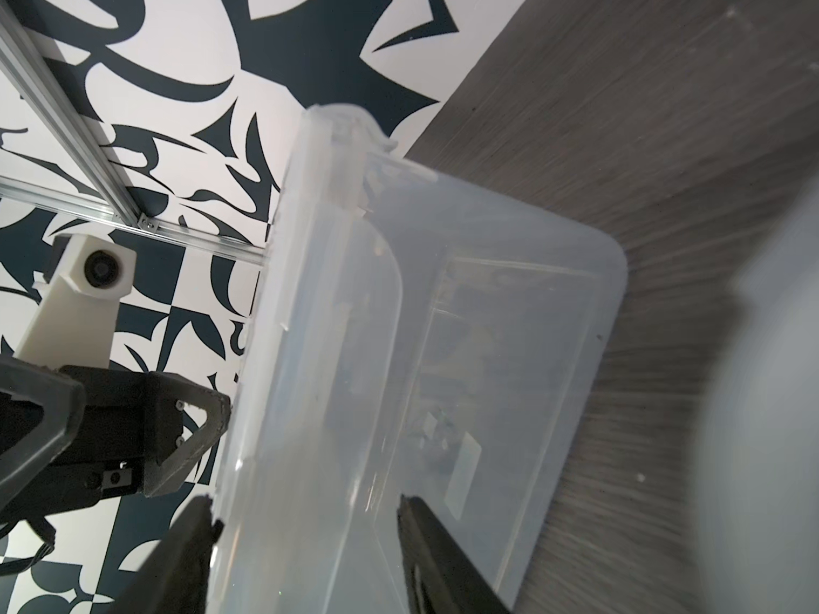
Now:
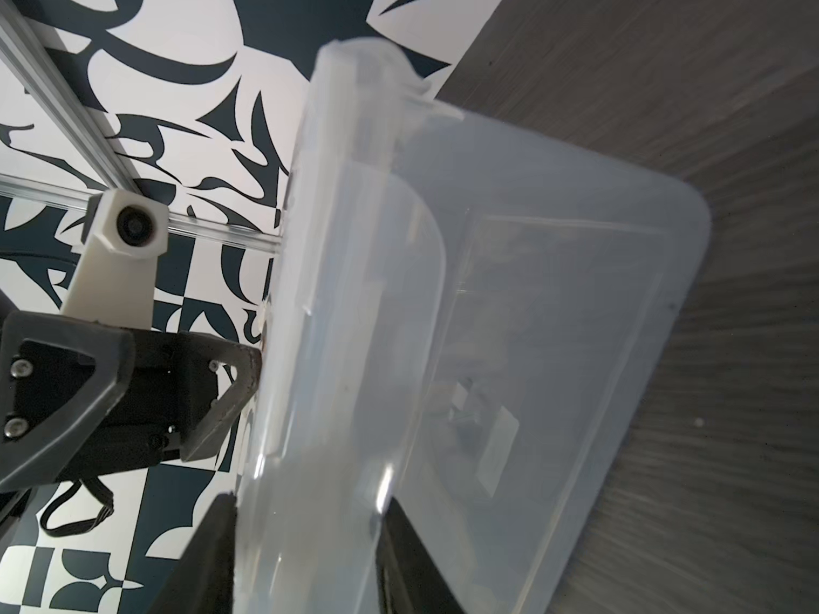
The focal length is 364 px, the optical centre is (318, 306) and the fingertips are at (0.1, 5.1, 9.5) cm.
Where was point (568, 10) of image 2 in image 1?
[540, 73]
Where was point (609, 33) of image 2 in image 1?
[574, 101]
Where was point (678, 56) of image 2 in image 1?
[629, 133]
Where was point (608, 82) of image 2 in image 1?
[572, 146]
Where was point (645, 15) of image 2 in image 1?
[604, 91]
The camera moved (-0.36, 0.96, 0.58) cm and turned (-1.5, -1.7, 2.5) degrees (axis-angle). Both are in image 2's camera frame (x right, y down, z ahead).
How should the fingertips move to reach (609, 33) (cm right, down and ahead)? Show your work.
Match in image 1: (574, 101)
Lens distortion: small, but non-square pixels can throw off triangulation
Depth by eye ≈ 13.9 cm
Right of the camera ≈ 11.2 cm
Down from the camera ≈ -9.7 cm
Offset = (right, down, depth) − fingertips = (11.2, -9.7, 13.9) − (0.1, 5.1, 9.5) = (11.1, -14.8, 4.4) cm
Between the fingers? no
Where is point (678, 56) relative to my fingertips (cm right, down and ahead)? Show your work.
Match in image 1: (629, 133)
Lens distortion: small, but non-square pixels can throw off triangulation
Depth by eye ≈ 11.1 cm
Right of the camera ≈ 11.1 cm
Down from the camera ≈ -7.1 cm
Offset = (right, down, depth) − fingertips = (11.1, -7.1, 11.1) − (0.1, 5.1, 9.5) = (11.0, -12.2, 1.6) cm
Between the fingers? no
